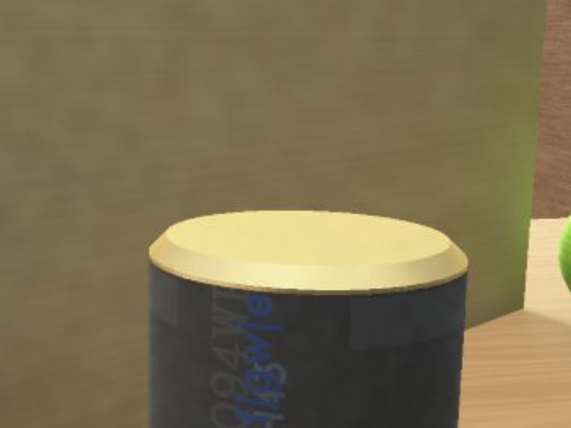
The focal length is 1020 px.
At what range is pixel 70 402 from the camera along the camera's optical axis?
351mm

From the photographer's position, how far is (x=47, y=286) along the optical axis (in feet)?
1.104

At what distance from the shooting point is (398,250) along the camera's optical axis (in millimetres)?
229

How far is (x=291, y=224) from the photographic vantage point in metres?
0.256

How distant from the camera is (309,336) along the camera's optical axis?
0.688 ft

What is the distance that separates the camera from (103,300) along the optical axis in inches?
14.05

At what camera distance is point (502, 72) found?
556mm

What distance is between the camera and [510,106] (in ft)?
1.865

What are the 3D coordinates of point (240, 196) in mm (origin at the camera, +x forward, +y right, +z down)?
(408, -18, -7)

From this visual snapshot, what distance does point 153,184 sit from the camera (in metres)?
0.369
